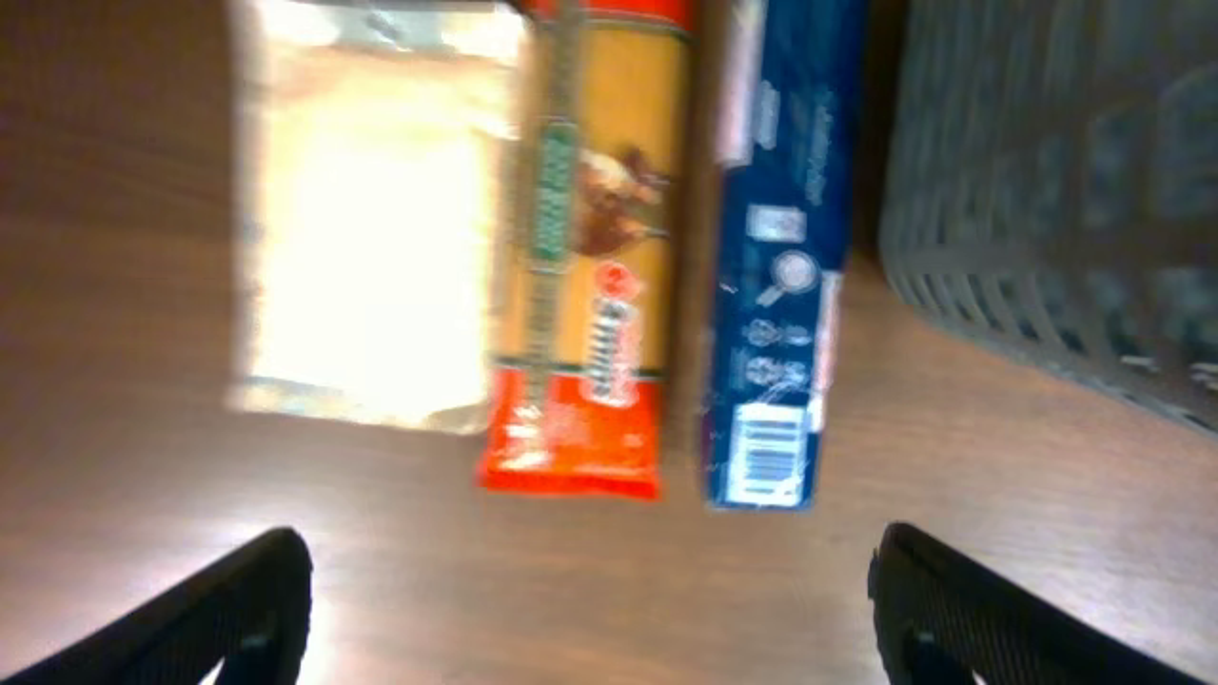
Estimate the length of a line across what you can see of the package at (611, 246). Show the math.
True size ≈ 8.3 cm
Edge pixels: (514, 239), (668, 251)
Apparent size = sqrt((668 - 514)^2 + (251 - 239)^2) = 154 px
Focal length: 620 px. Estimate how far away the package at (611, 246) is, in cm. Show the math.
Depth = focal length * true size / apparent size = 620 * 8.3 / 154 = 33.4 cm
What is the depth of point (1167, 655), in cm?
35.2
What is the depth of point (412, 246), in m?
0.35
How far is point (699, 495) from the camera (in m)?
0.36
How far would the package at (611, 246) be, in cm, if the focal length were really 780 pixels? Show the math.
Depth = focal length * true size / apparent size = 780 * 8.3 / 154 = 42.0 cm
